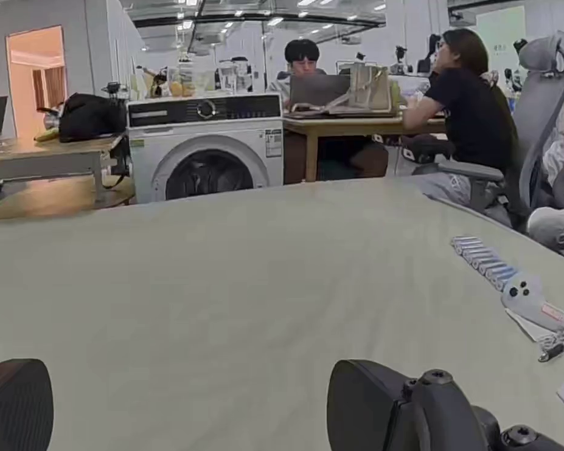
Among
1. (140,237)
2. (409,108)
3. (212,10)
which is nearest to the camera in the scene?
(140,237)

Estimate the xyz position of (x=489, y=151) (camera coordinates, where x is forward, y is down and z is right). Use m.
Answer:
(1.180, -0.259, 0.807)

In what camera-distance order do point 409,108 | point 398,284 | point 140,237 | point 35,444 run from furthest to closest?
point 409,108 → point 140,237 → point 398,284 → point 35,444

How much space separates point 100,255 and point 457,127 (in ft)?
4.32

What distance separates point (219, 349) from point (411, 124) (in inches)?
49.71

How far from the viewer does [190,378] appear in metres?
0.34

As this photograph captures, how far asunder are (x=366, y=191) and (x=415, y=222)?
0.27 metres

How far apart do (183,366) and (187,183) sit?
1030 mm

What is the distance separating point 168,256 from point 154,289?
0.12 meters

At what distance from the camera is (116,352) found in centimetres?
36.1

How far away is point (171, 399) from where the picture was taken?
0.31m

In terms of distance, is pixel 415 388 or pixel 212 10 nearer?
pixel 415 388

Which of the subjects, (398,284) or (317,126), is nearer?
(398,284)

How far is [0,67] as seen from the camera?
162.07 inches

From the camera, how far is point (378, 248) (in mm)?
658

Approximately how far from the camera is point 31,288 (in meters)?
0.46

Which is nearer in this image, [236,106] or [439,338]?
[439,338]

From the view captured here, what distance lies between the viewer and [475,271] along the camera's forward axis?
22.38 inches

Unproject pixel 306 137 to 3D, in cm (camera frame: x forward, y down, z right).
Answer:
(143.4, -36.4, 11.1)

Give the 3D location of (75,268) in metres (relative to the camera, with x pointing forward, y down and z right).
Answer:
(0.542, 0.083, -0.366)

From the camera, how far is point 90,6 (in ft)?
14.62

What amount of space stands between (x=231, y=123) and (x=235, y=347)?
3.277 ft

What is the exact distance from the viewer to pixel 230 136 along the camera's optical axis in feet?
4.12
